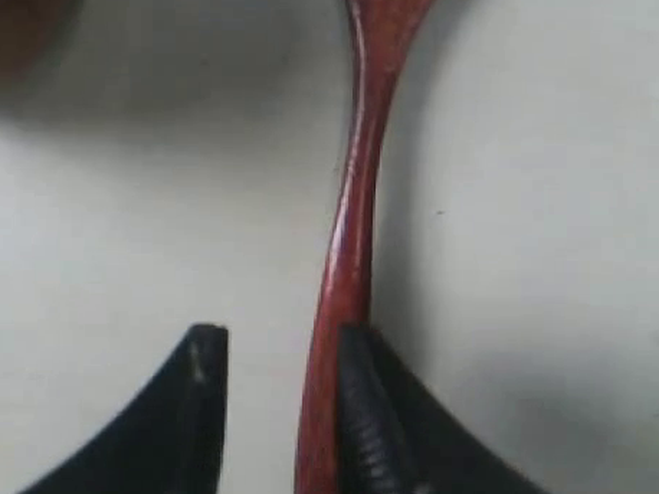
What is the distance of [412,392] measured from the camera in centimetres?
9.5

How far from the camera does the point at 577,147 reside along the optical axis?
166 mm

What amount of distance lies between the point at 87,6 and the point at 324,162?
0.069 m

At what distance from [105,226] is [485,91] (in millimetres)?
96

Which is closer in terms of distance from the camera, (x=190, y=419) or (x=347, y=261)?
(x=190, y=419)

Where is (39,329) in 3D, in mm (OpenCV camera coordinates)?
(-70, 20, 172)

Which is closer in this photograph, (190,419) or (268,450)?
(190,419)

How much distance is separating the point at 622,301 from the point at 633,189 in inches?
1.01

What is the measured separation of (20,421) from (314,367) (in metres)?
0.073

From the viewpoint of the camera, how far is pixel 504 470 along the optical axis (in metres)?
0.079

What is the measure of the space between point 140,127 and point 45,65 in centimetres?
2.8

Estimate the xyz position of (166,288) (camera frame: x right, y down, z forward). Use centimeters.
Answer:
(-3.9, 1.0, 17.0)

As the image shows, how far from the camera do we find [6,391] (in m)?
0.173

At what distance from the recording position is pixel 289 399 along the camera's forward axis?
0.172 meters

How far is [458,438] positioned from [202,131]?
0.106 m

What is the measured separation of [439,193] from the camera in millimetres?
167

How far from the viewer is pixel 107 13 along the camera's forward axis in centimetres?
16.5

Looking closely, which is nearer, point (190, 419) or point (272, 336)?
point (190, 419)

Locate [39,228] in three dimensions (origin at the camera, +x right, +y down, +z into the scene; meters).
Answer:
(-0.070, -0.004, 0.170)

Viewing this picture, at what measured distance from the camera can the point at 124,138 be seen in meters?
0.168

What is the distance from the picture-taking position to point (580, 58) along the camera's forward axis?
0.164 m
